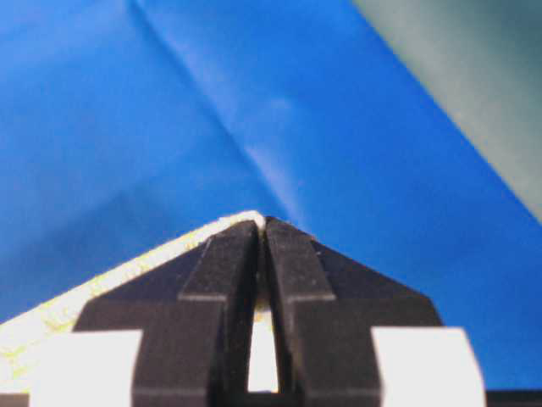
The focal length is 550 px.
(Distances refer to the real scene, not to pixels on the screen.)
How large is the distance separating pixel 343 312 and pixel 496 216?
257mm

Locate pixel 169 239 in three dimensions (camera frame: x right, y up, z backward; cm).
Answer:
(-5.6, -1.6, -31.4)

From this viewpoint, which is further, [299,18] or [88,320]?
[299,18]

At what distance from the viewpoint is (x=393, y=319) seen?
0.260ft

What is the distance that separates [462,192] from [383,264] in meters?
0.065

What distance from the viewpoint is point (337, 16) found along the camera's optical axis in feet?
1.239

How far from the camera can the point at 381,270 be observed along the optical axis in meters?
0.301

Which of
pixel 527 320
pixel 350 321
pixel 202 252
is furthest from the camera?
pixel 527 320

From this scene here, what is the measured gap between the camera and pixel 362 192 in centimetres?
32.1

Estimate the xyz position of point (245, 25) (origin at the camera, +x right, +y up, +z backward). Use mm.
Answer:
(-15, 127, -379)

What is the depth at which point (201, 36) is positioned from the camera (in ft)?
1.233

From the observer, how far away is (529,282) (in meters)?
0.292

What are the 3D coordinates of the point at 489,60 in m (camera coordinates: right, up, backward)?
(0.139, 0.095, -0.346)

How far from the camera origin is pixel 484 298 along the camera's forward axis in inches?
11.42

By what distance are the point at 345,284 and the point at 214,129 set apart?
0.263 meters

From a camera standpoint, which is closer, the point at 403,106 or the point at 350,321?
the point at 350,321

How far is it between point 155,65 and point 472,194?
0.715ft

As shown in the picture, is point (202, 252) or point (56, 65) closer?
point (202, 252)

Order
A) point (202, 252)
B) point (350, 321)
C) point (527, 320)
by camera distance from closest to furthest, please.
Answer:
1. point (350, 321)
2. point (202, 252)
3. point (527, 320)

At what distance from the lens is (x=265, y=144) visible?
0.338m

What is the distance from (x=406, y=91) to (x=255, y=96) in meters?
0.096

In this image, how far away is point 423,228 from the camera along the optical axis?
0.309 m

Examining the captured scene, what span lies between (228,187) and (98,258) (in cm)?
8.4
